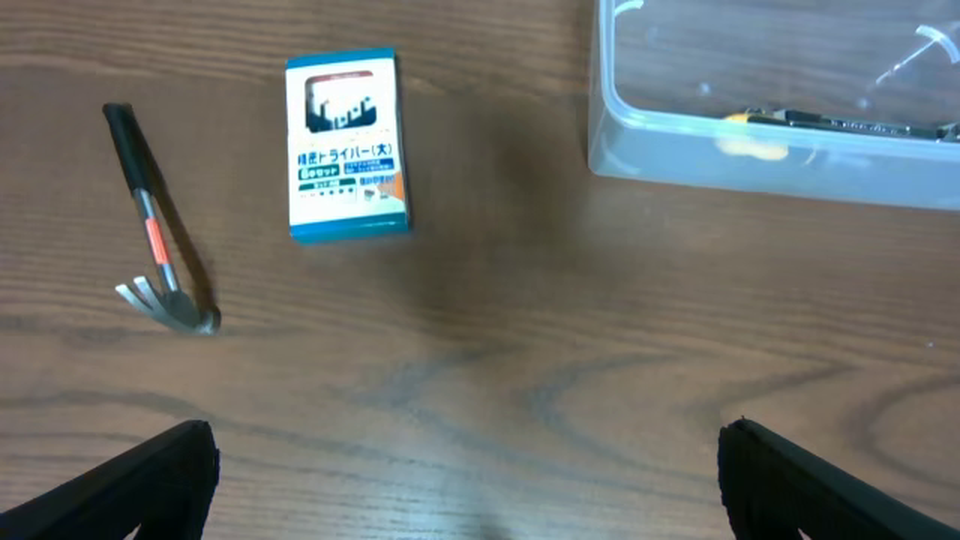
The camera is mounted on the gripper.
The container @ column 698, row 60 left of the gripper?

No.

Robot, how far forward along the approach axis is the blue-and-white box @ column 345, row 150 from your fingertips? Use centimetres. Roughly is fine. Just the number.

26

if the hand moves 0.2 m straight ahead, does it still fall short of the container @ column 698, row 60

Yes.

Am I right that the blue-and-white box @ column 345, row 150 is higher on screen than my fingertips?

Yes.

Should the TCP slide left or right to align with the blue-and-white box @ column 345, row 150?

left

